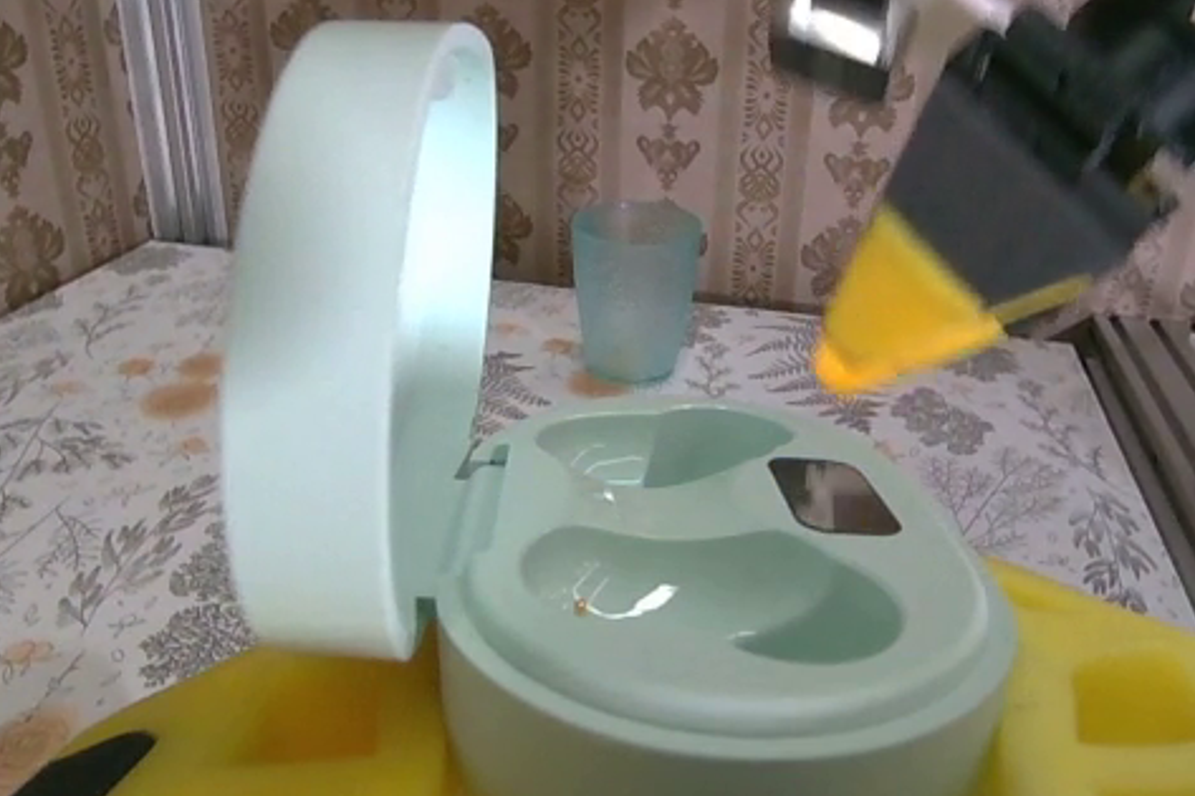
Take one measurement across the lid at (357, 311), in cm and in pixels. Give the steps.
Physical span ≈ 4.0 cm
Endpoints: (327, 649), (384, 23)
Span in pixels = √((384 - 327)² + (649 - 23)²) = 629 px
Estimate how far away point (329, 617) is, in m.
0.057
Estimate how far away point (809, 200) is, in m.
0.743
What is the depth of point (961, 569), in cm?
6.7
